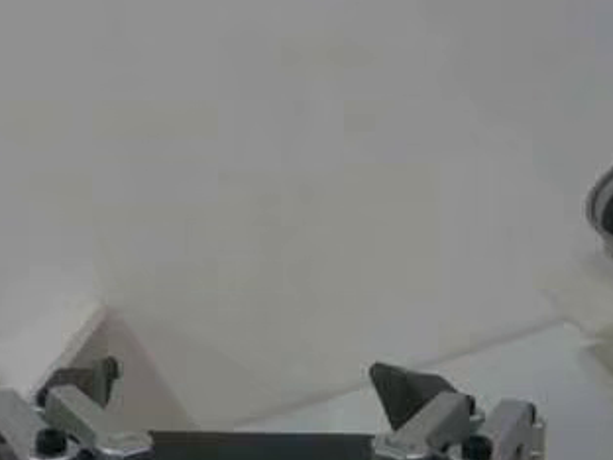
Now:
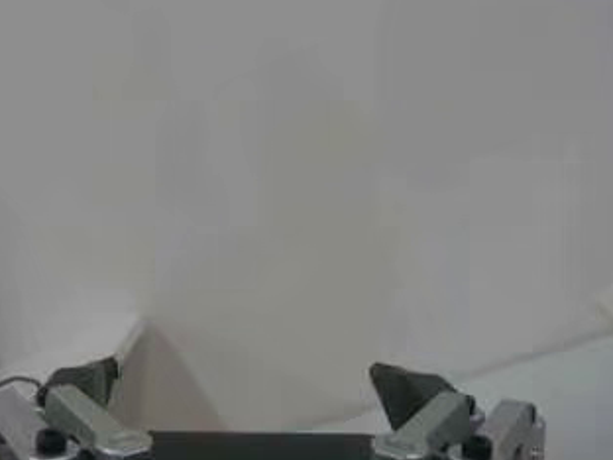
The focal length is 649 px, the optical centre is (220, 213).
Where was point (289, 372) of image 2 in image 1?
[250, 361]
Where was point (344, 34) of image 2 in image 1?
[307, 22]
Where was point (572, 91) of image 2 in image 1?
[530, 83]
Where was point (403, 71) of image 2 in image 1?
[365, 61]
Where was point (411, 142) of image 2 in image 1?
[372, 132]
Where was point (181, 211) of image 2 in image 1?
[143, 198]
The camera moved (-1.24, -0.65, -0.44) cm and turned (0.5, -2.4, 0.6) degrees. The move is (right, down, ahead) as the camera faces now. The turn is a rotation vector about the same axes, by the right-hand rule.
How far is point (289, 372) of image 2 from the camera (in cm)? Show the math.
Same point in image 1: (250, 361)
Lens distortion: small
With the camera's turn undone = (250, 361) rotated by (-0.5, 2.4, -0.6) degrees = (279, 367)
Parallax in x = 279 - 289 = -10 px
Pixels from centre = 279 - 220 = 59 px
Depth = (focal length * move right - pixels from centre * move ahead) / parallax = (649 * (-1.24) - 59 * (-0.44)) / (-10) = (-804.76 - (-25.96)) / (-10) = -778.8 / (-10) = 77.9 cm
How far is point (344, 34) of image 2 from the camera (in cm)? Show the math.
Same point in image 1: (307, 22)
Lens distortion: small
With the camera's turn undone = (307, 22) rotated by (-0.5, 2.4, -0.6) degrees = (333, 26)
Parallax in x = 333 - 344 = -11 px
Pixels from centre = 333 - 220 = 113 px
Depth = (focal length * move right - pixels from centre * move ahead) / parallax = (649 * (-1.24) - 113 * (-0.44)) / (-11) = (-804.76 - (-49.72)) / (-11) = -755.04 / (-11) = 68.6 cm
